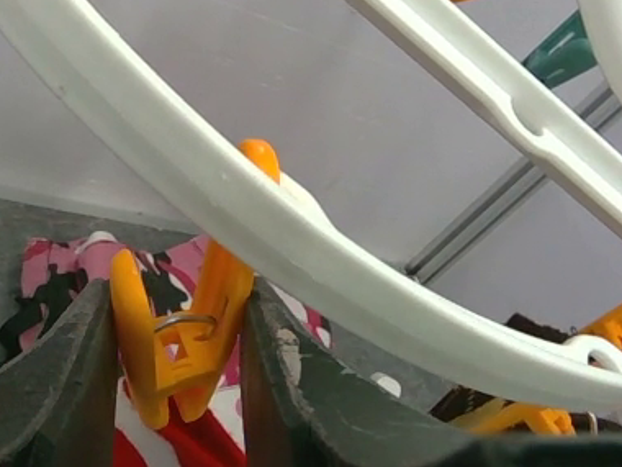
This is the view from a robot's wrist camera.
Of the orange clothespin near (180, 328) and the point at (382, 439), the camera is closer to the point at (382, 439).
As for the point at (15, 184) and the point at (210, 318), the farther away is the point at (15, 184).
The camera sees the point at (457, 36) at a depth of 176 mm.
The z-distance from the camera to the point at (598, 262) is 794 mm.
